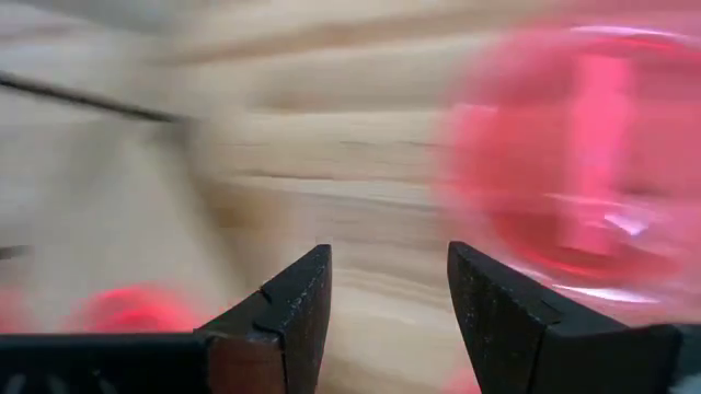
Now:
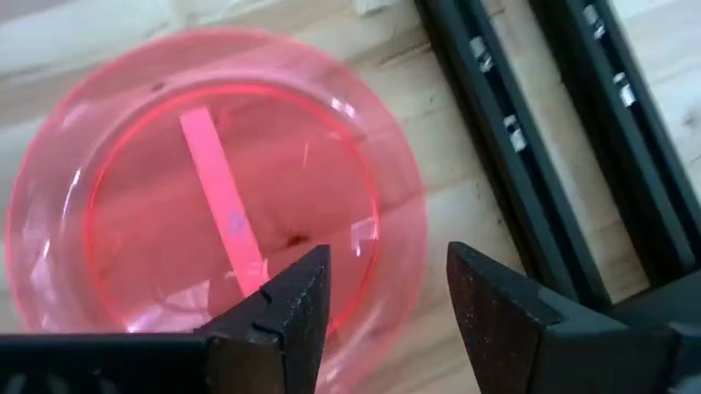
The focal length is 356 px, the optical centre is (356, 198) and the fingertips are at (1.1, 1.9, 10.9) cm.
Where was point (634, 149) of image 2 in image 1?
out of view
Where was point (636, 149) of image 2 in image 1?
out of view
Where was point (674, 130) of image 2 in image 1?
out of view
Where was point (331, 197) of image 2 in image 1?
out of view
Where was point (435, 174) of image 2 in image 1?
out of view
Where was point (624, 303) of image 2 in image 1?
out of view
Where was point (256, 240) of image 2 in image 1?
[610, 179]
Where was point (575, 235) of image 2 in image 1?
out of view
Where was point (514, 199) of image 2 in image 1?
out of view
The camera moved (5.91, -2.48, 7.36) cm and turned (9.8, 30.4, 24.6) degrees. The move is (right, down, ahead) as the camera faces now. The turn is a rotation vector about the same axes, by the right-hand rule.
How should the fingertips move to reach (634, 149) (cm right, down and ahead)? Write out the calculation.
Match in image 1: out of view, so can't triangulate
Estimated depth: about 14.6 cm
Right of the camera: about 11.6 cm
Down from the camera: about -2.1 cm
From the fingertips = (right, down, depth) - fingertips = (11.6, -2.1, 14.6) - (1.1, 1.9, 10.9) = (10.5, -4.0, 3.7) cm
Between the fingers? no
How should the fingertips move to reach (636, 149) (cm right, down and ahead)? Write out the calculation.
Match in image 1: out of view, so can't triangulate
Estimated depth: about 14.6 cm
Right of the camera: about 11.7 cm
Down from the camera: about -2.1 cm
From the fingertips = (right, down, depth) - fingertips = (11.7, -2.1, 14.6) - (1.1, 1.9, 10.9) = (10.6, -4.0, 3.7) cm
Between the fingers? no
